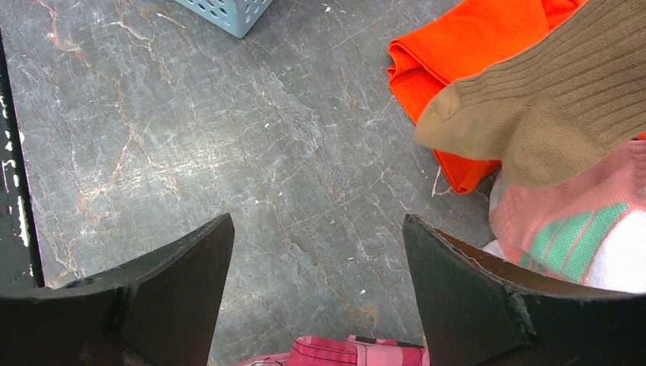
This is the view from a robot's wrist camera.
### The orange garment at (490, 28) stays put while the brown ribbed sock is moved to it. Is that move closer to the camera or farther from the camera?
farther

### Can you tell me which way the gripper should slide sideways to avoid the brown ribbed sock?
left

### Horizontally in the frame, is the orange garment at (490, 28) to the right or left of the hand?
right

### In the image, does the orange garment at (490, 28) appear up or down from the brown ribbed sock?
up

